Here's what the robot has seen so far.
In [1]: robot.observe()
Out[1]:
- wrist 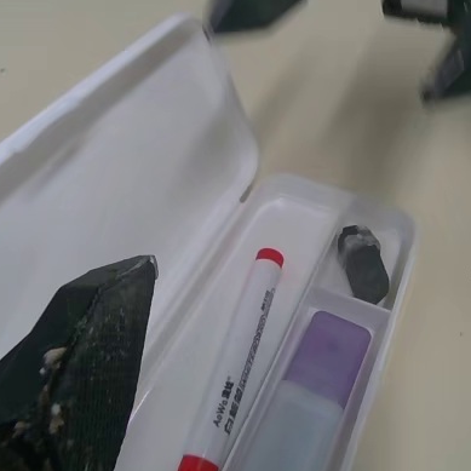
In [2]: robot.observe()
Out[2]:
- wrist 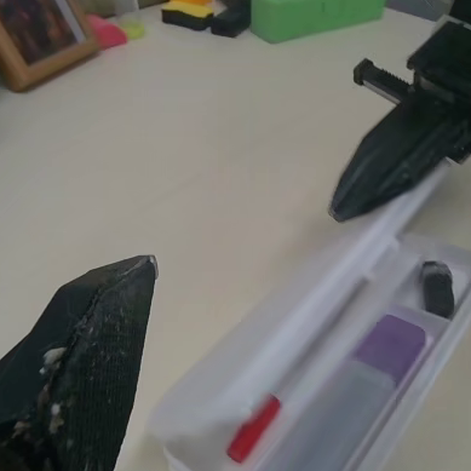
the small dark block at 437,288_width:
17 mm
